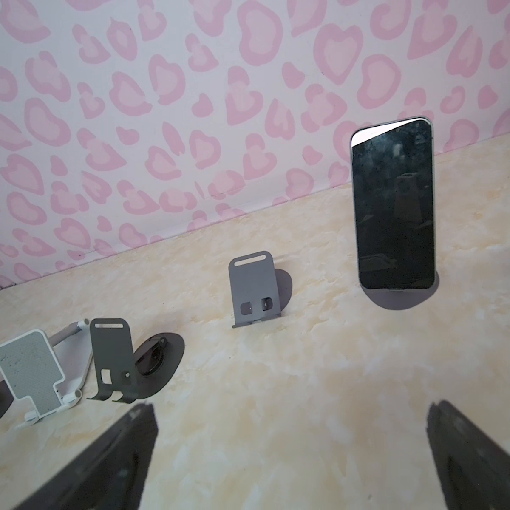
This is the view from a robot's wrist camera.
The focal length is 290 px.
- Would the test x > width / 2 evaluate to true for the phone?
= yes
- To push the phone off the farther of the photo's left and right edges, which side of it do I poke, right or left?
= right
